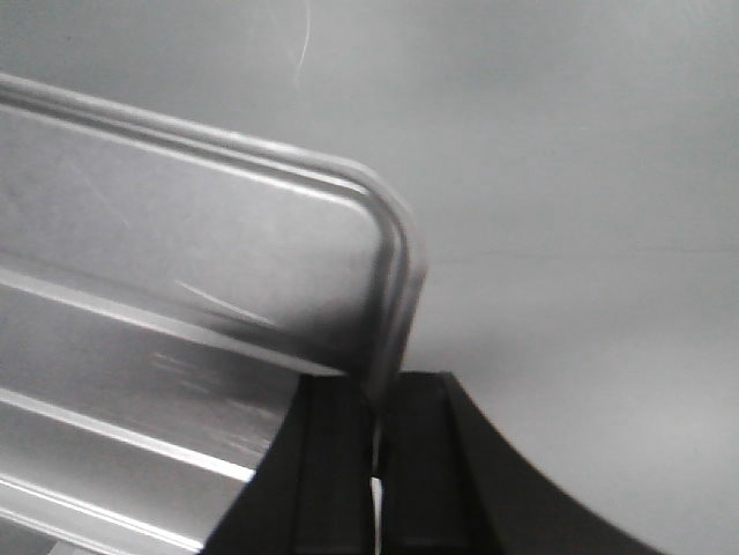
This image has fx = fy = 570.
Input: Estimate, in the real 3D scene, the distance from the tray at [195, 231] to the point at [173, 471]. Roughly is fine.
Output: About 7 centimeters apart.
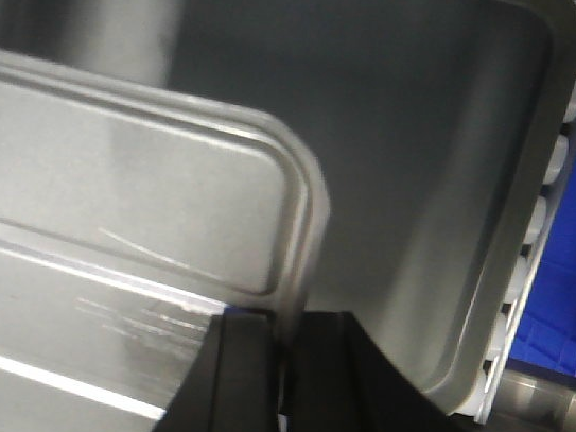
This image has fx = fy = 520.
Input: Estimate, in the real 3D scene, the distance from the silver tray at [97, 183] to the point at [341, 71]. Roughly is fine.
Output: About 20 centimeters apart.
